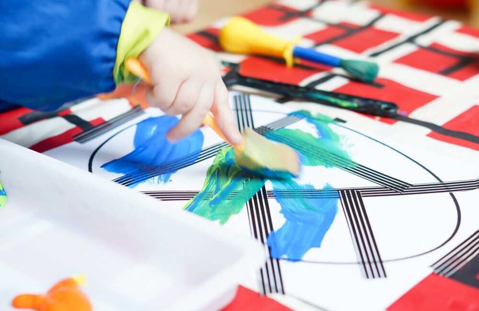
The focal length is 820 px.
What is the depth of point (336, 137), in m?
0.802
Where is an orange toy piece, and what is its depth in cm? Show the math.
Position in the image: (55, 299)
Opposite edges: (11, 302), (86, 296)
Apparent size = sqrt((86 - 11)^2 + (302 - 296)^2) = 75 px
True size ≈ 5.5 cm
Depth = focal length * true size / apparent size = 820 * 5.5 / 75 = 60.1 cm
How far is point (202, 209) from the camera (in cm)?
69.3
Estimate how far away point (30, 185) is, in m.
0.688
